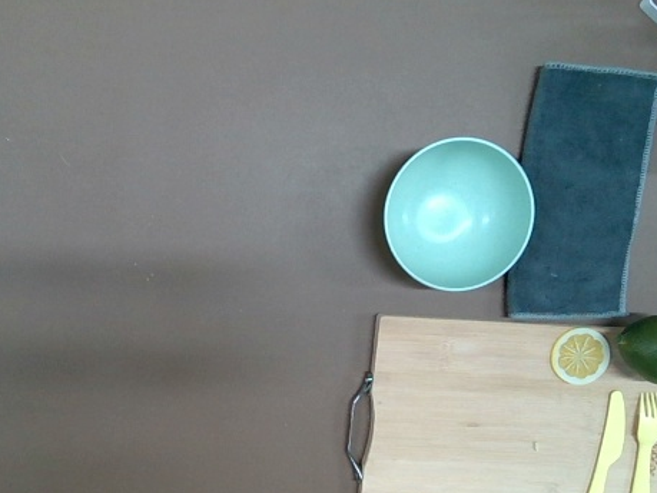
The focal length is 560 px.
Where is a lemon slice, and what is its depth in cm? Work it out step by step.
Pixel: (581, 356)
Edge pixels: (550, 356), (609, 356)
Size in pixels = 609 - 550 = 59 px
Physical size ≈ 5.9 cm
Depth = focal length · physical size / size in pixels = 560 · 5.9 / 59 = 56.0 cm
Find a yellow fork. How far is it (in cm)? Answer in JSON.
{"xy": [643, 462], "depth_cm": 56.7}
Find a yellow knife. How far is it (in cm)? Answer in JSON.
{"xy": [597, 472], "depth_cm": 56.8}
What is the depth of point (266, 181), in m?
0.526
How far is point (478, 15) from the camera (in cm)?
50.5
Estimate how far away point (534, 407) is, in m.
0.556
